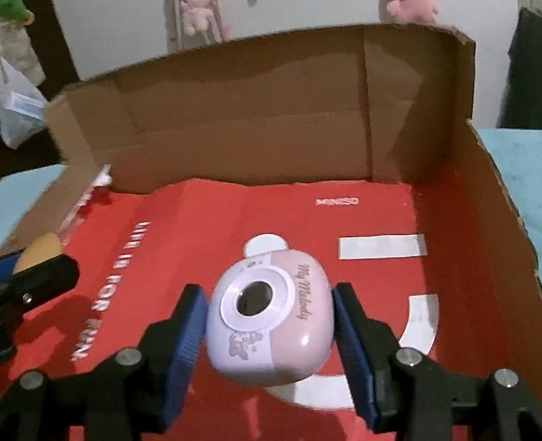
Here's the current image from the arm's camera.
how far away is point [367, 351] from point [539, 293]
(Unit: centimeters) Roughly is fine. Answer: Around 10 centimeters
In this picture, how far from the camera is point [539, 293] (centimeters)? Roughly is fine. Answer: Around 11 centimeters
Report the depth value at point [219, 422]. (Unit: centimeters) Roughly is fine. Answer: Around 17 centimeters
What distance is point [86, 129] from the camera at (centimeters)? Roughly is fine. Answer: Around 31 centimeters
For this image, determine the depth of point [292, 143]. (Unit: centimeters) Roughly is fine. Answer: Around 28 centimeters
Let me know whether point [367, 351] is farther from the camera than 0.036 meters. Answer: Yes
